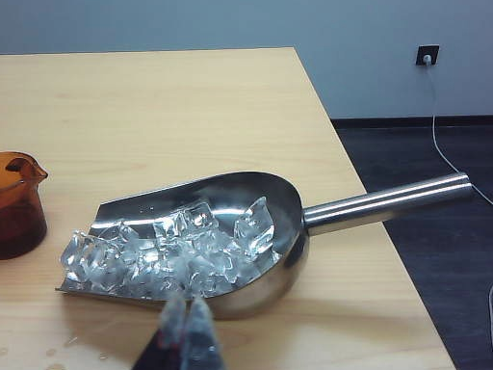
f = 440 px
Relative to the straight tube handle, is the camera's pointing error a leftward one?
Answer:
yes
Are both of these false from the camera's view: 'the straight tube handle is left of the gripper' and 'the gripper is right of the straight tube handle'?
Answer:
yes
